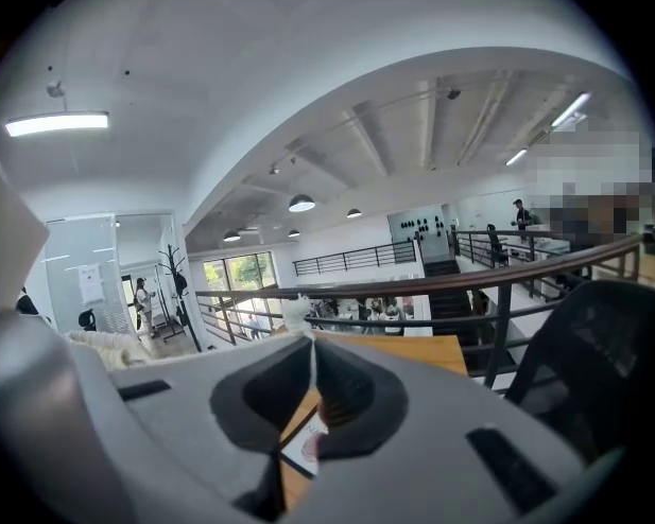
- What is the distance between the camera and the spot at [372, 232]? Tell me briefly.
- It's roughly 22.6 feet from the lens.
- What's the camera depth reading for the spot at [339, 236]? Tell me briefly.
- Its depth is about 24.7 feet.
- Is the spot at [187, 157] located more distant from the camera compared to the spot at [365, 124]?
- no
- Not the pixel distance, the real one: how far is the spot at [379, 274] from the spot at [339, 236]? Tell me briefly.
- Just about 8.4 feet.
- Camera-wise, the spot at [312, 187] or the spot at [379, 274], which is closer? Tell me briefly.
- The spot at [312, 187], it seems.
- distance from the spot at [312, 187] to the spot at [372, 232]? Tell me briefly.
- 10.5 feet
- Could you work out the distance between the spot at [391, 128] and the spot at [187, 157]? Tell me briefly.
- Estimated: 14.4 feet.
